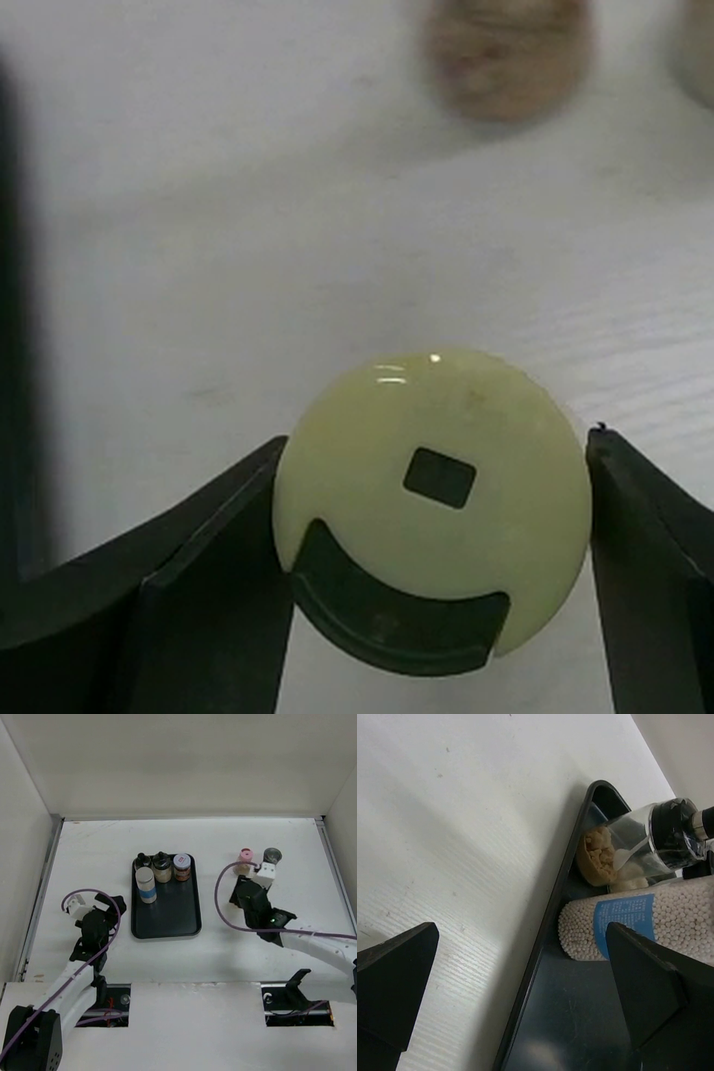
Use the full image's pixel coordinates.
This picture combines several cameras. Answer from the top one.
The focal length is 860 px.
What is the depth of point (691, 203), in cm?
27.3
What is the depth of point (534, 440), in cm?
11.8
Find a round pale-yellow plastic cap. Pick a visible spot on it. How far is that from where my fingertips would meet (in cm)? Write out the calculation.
Where the fingertips would meet: at (445, 454), depth: about 14.9 cm
Round pale-yellow plastic cap: at (460, 405), depth: about 11.8 cm
Ahead = object depth - fingertip depth = 11.8 - 14.9 = -3.1 cm
Right of the fingertips: about 0.3 cm
Down from the fingertips: about -1.1 cm
Distance = sqrt(ahead^2 + right^2 + down^2) = sqrt((-3.1)^2 + 0.3^2 + (-1.1)^2) = 3.3 cm
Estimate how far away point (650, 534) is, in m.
0.10
